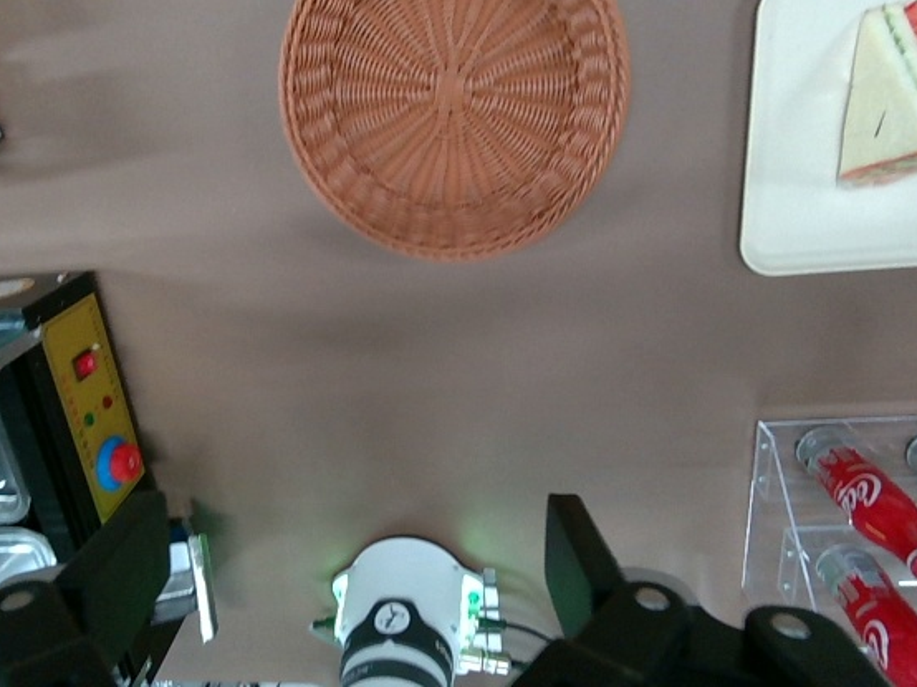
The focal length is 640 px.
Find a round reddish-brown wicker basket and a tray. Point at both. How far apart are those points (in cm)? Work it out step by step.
Round reddish-brown wicker basket: pixel (456, 62), depth ≈ 56.6 cm
Tray: pixel (805, 224), depth ≈ 59.7 cm
Difference in the image plane ≈ 35.8 cm
Depth difference = 59.7 − 56.6 = 3.1 cm
Total distance = √(difference in the image plane² + depth difference²) = √(35.8² + 3.1²) = 35.9 cm
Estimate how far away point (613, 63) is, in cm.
51.4
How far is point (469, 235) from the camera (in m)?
0.60
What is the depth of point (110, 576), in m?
0.12
